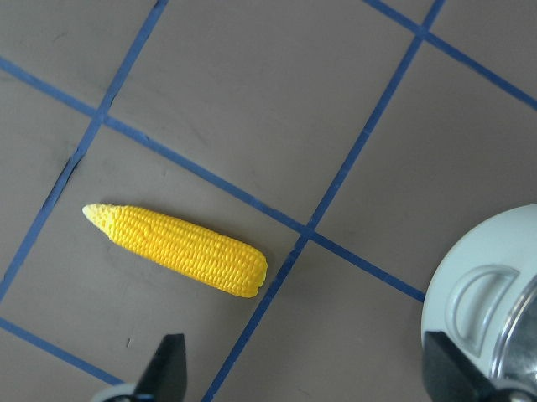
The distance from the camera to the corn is 14.0 in.
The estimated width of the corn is 1.8 in.
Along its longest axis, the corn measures 7.2 in.
